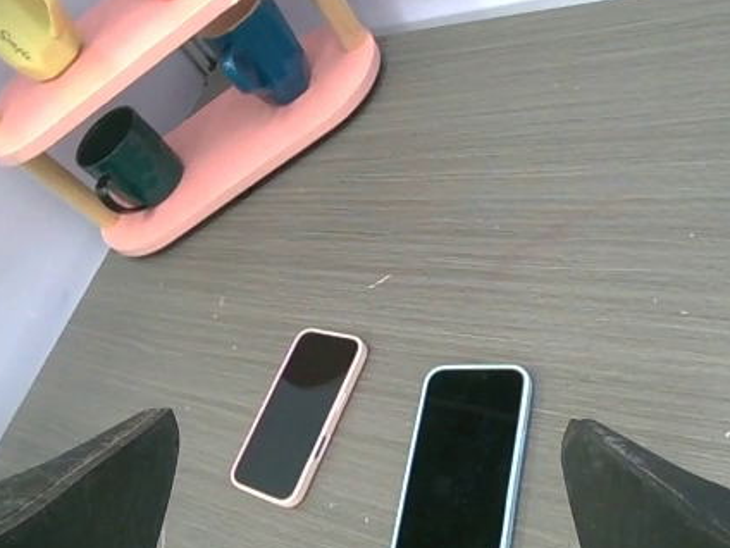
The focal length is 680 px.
Measured from the fingertips, the pink-cased phone is 39 cm away.
